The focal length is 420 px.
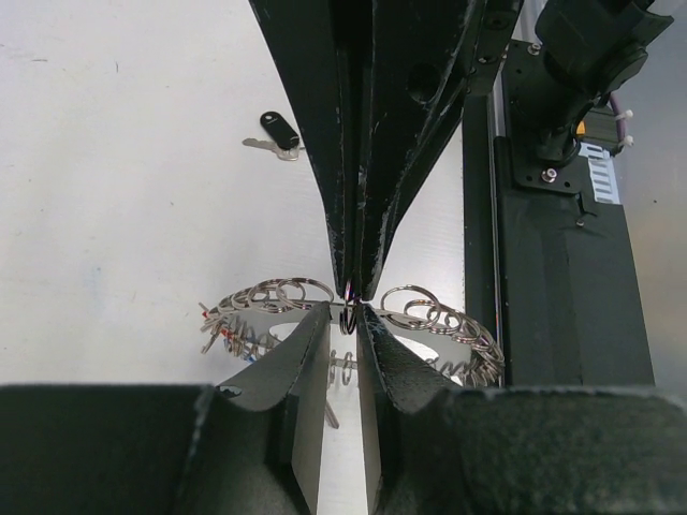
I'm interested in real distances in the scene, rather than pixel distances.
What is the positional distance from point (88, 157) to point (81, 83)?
0.08m

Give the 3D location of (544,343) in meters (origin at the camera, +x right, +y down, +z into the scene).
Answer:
(0.168, 0.067, 0.354)

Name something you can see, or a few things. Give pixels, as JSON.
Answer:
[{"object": "keyring", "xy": [281, 309]}, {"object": "ring", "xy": [348, 320]}]

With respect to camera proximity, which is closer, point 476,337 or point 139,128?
point 476,337

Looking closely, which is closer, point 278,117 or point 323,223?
point 323,223

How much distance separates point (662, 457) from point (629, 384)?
1.297ft

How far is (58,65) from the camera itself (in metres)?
0.39

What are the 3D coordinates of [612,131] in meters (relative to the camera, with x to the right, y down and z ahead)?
(0.293, -0.146, 0.459)

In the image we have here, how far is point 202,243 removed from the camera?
34.5cm

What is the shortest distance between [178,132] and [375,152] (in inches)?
12.88

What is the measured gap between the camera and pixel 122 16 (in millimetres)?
422

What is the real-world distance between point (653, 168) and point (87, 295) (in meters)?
0.56

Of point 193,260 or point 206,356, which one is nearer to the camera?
point 206,356

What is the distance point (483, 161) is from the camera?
0.42m

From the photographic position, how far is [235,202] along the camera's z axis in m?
0.36

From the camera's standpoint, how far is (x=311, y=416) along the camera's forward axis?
0.09 meters

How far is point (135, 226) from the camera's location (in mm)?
342

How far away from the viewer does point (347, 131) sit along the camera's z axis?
0.358 ft
